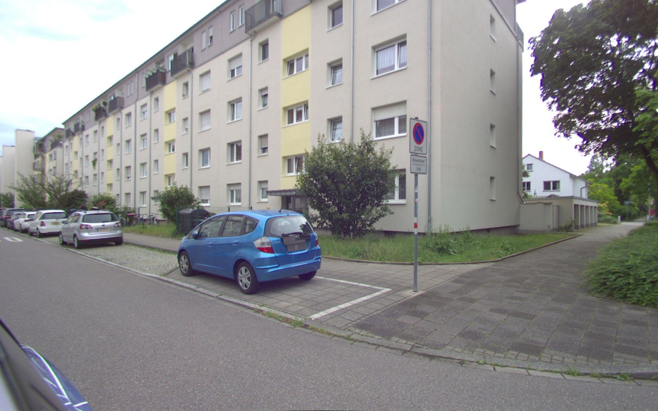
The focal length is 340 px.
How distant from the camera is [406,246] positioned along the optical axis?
32.7 feet

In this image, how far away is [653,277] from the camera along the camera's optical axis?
18.2 feet

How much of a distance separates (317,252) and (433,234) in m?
7.31

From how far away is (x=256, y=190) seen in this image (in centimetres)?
2086

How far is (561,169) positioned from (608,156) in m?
28.8

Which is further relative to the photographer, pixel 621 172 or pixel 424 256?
pixel 621 172

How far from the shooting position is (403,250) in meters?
9.69

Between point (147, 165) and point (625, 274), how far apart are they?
34.7 meters

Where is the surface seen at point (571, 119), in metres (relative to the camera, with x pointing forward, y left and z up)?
(21.98, -15.90, 5.33)

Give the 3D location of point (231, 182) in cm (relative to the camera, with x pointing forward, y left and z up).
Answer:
(2263, 612, 141)

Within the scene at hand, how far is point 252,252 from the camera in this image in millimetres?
6071

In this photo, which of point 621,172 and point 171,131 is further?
point 621,172

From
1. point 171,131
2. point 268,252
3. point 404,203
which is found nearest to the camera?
point 268,252

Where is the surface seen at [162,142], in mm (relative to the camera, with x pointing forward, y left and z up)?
(30060, 14174, 5257)

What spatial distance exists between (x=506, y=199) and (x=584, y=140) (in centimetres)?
716

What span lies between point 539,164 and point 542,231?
32.6 m

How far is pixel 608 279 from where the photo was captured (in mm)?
6092

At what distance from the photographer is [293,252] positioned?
6.38 meters

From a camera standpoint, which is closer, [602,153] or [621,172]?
[602,153]

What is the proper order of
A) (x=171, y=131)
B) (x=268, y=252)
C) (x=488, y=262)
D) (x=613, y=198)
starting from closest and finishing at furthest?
(x=268, y=252), (x=488, y=262), (x=171, y=131), (x=613, y=198)

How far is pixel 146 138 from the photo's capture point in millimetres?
32527

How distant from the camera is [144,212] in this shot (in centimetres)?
3267

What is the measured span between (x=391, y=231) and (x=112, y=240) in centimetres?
1197
